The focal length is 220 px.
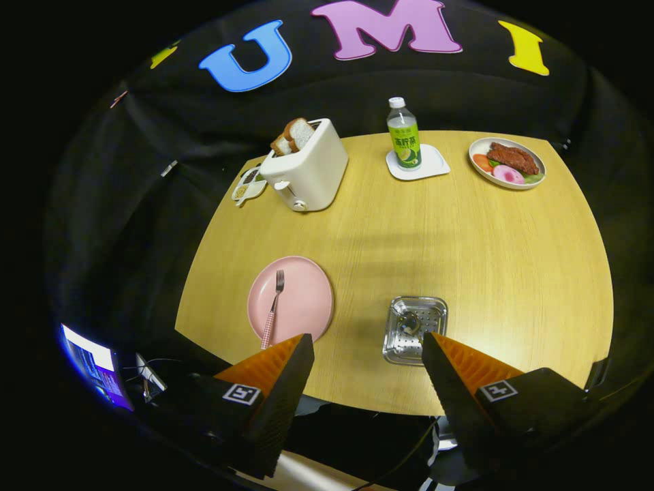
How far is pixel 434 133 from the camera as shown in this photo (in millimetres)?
538

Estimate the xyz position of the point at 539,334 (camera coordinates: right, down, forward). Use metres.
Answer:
(0.331, 0.165, 0.204)

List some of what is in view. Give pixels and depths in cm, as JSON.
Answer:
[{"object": "bench", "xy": [473, 260], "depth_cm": 32.4}, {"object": "toaster", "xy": [306, 167], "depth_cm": 41.0}, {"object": "plate", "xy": [291, 298], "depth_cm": 43.1}, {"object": "holder", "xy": [415, 329], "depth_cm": 29.6}]

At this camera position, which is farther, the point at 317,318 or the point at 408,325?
the point at 317,318

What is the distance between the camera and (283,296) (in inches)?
17.35

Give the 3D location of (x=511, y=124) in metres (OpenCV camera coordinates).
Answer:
(0.570, -0.483, 0.435)

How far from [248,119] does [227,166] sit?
1.181ft

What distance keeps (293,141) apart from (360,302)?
39.5cm

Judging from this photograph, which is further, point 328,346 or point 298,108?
point 298,108

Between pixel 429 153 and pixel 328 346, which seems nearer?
pixel 328 346

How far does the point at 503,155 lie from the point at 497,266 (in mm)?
320

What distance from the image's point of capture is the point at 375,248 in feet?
1.365

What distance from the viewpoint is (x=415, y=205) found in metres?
0.430

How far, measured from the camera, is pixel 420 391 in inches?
9.88

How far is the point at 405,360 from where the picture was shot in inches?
10.95

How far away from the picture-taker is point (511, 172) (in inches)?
13.58

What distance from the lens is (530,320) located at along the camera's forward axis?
0.225 metres

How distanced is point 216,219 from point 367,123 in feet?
2.084
